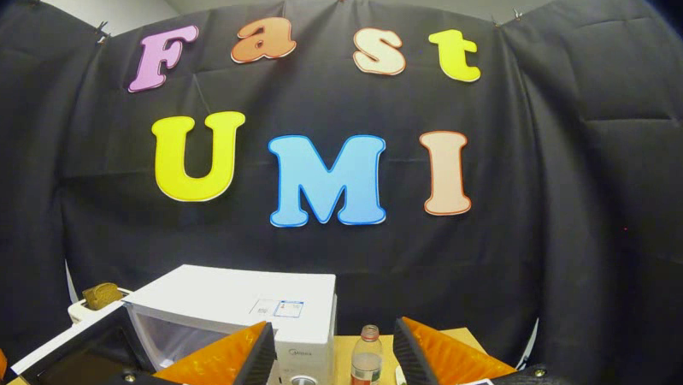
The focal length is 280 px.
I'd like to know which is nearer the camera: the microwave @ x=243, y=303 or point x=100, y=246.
the microwave @ x=243, y=303
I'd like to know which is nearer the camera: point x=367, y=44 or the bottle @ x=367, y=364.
the bottle @ x=367, y=364
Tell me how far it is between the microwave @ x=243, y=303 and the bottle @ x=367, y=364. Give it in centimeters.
~27.4 centimetres
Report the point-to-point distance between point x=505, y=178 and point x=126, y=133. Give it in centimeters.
~136.0 centimetres
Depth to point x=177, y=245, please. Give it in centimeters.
~78.0 centimetres
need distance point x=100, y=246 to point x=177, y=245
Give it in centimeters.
~33.0 centimetres
